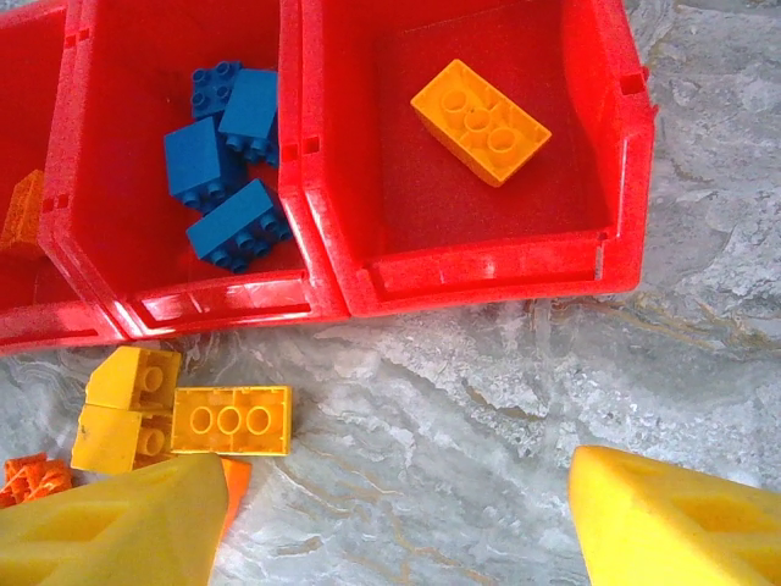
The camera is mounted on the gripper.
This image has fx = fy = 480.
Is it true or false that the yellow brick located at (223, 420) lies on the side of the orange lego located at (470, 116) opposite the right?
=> true
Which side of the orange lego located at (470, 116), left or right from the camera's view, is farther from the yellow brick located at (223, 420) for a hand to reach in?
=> right
